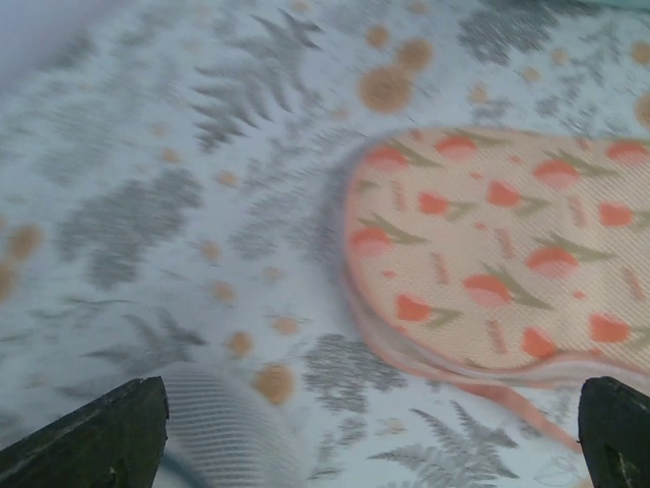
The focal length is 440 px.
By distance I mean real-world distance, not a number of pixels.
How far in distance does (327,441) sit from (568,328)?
6.93 inches

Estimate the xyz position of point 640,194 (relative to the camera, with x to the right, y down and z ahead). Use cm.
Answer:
(21.2, -3.3, 27.5)

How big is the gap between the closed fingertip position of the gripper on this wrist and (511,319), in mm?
203

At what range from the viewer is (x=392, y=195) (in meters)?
0.304

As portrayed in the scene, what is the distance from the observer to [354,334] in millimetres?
319

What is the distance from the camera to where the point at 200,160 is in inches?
15.06

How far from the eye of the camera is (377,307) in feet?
0.907

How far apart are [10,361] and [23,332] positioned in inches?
0.89

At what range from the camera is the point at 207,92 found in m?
0.401

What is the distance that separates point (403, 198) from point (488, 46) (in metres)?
0.171

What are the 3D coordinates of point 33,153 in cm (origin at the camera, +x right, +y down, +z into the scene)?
(-26.1, -8.2, 41.6)

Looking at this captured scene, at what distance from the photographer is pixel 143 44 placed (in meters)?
0.428

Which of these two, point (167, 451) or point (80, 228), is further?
point (80, 228)

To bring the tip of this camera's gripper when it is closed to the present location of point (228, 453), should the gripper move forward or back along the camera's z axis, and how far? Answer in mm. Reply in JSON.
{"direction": "forward", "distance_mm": 134}

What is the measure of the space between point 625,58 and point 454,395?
0.303 meters

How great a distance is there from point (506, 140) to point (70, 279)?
360mm

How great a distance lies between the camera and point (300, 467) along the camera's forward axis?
30.2 cm

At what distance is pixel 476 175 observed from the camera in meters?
0.305

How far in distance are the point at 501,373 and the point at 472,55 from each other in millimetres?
261

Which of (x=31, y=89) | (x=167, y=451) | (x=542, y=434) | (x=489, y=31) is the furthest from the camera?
(x=31, y=89)

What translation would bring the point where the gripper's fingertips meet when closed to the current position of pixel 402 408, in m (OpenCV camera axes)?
(0.044, 0.079, 0.205)

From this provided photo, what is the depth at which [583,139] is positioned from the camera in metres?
0.300

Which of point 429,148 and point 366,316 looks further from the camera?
point 429,148

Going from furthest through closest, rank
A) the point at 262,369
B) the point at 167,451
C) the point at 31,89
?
the point at 31,89
the point at 262,369
the point at 167,451

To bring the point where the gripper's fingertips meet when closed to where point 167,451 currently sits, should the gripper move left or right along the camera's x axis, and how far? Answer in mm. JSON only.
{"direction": "left", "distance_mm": 76}

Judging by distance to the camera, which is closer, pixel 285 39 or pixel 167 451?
pixel 167 451

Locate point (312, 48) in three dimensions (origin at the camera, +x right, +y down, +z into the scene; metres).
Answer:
(-0.010, -0.175, 0.393)
